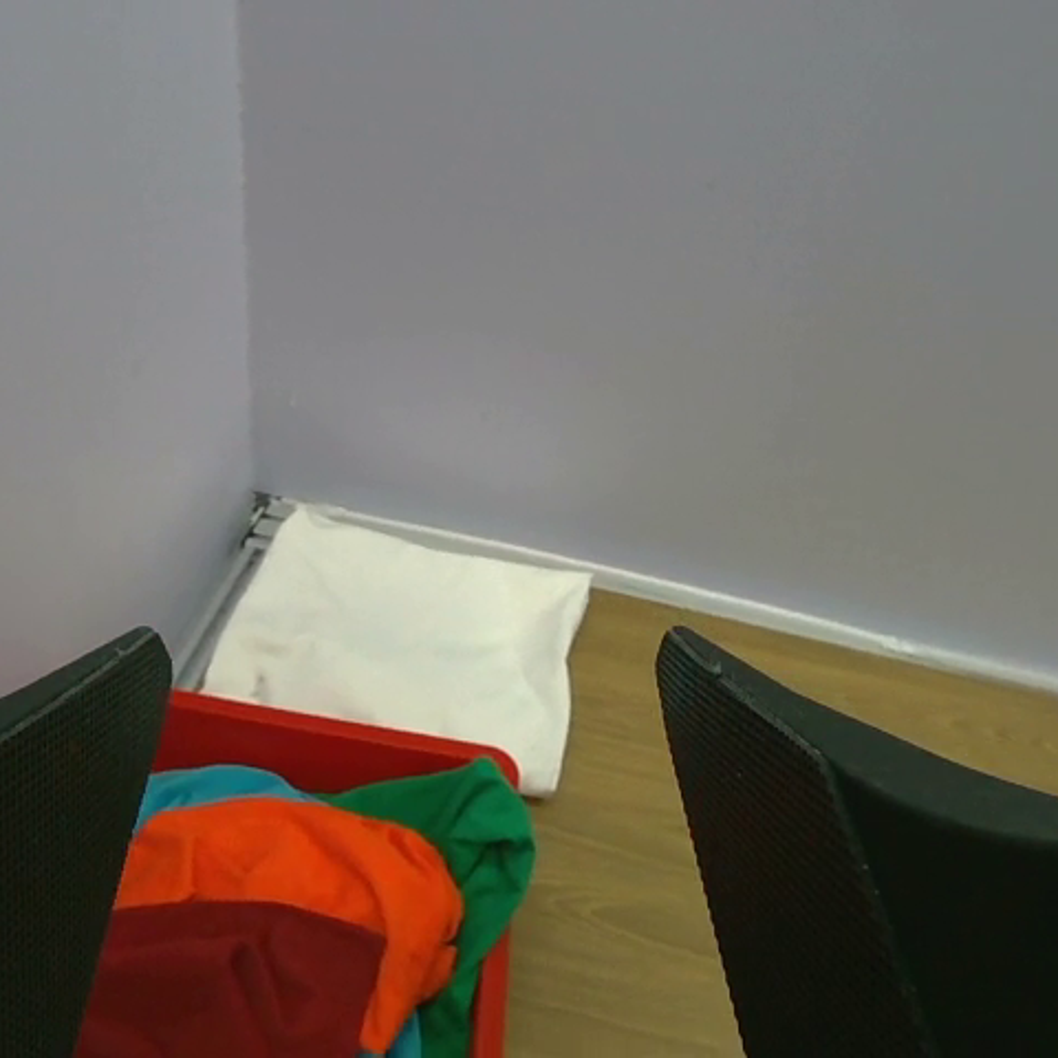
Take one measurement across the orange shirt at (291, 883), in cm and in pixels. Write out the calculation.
True span ≈ 17.9 cm
Edges: (164, 811), (450, 974)
Apparent span = √((450 − 164)² + (974 − 811)²) = 329 px
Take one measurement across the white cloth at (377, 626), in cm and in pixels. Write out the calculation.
True span ≈ 26.3 cm
Edges: (249, 585), (568, 687)
Apparent span = √((568 − 249)² + (687 − 585)²) = 335 px
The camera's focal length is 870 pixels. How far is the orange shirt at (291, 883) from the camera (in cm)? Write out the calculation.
Distance = focal length × true span / apparent span = 870 × 17.9 / 329 = 47.3 cm
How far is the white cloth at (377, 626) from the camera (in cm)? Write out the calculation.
Distance = focal length × true span / apparent span = 870 × 26.3 / 335 = 68.3 cm
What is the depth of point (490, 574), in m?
0.741
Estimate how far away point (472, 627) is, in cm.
69.6
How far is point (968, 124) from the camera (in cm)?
53.9
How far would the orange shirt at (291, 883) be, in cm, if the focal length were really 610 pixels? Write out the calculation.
Distance = focal length × true span / apparent span = 610 × 17.9 / 329 = 33.2 cm
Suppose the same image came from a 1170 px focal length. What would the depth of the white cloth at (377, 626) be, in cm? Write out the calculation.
Distance = focal length × true span / apparent span = 1170 × 26.3 / 335 = 91.9 cm
